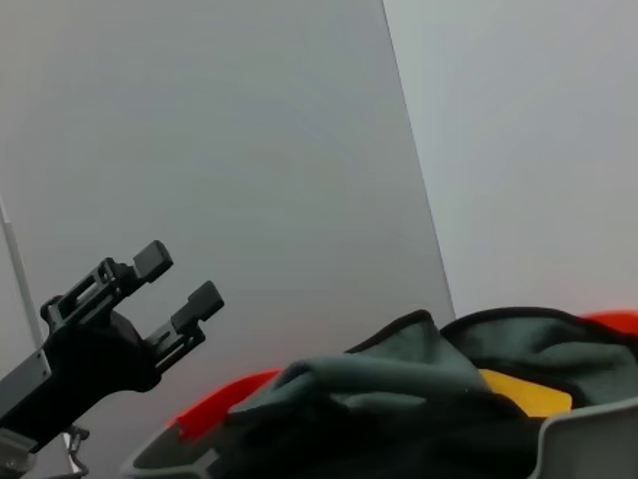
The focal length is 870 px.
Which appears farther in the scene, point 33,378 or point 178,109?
point 178,109

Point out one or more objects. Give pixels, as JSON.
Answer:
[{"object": "towel", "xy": [525, 392]}]

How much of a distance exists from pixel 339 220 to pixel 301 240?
42mm

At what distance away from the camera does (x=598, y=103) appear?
654mm

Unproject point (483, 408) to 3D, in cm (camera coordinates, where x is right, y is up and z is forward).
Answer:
(9.9, -10.2, 53.4)

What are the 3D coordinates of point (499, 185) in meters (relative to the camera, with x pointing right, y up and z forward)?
(0.157, 0.047, 0.768)

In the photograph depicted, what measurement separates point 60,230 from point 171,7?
221 mm

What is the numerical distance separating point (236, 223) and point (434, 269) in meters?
0.204

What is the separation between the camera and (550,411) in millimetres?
623

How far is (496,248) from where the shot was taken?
79.0 cm

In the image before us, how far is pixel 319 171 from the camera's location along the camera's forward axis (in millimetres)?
822

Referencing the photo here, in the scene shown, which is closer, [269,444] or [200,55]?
[269,444]

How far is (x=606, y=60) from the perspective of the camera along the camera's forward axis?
638 mm

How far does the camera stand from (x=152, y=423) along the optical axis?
0.772m

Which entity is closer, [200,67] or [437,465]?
[437,465]

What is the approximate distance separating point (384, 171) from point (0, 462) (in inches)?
18.74

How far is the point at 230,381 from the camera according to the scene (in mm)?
755

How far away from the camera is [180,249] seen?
0.781m
